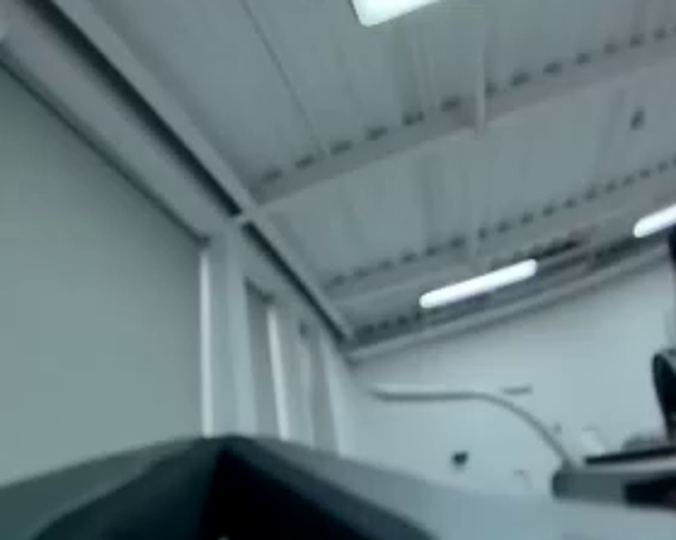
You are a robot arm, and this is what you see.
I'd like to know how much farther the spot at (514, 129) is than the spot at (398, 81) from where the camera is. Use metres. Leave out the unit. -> 0.54
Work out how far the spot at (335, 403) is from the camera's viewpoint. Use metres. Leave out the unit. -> 3.44
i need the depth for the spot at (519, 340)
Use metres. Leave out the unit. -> 4.51
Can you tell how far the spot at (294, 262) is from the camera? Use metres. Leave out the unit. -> 2.75
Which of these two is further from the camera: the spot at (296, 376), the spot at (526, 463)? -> spot at (526, 463)
